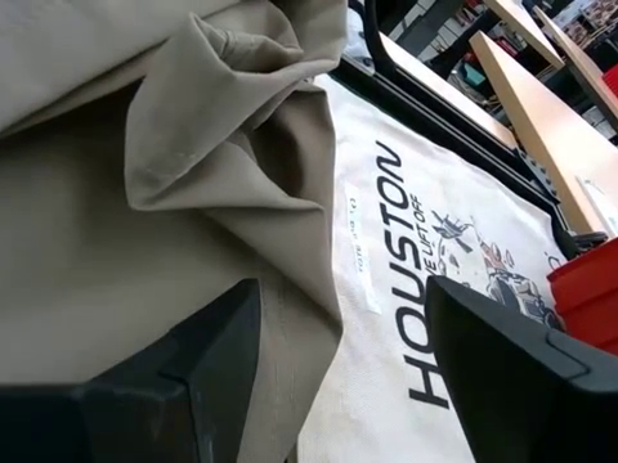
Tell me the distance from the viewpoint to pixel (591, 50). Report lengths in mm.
3136 mm

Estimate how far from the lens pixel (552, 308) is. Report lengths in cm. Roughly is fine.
36 cm

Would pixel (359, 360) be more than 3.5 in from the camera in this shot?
Yep

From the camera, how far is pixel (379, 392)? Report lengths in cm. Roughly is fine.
21 cm

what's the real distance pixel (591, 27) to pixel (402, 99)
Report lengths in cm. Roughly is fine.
378 cm

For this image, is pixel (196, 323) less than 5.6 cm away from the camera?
Nope

